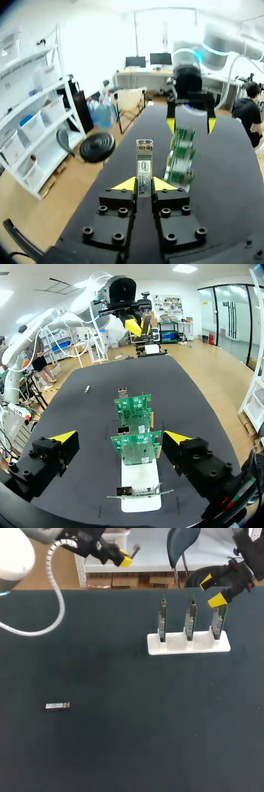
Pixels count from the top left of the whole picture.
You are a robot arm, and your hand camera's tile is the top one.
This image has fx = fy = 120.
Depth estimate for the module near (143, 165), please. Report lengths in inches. I'd estimate 4.3 inches.
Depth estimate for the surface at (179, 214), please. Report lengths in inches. I'd estimate 2.5 inches.
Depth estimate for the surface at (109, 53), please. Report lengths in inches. I'd estimate 92.0 inches.
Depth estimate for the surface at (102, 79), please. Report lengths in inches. I'd estimate 96.9 inches.
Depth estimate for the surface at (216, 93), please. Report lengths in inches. I'd estimate 81.3 inches.
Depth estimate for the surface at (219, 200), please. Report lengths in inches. I'd estimate 9.3 inches.
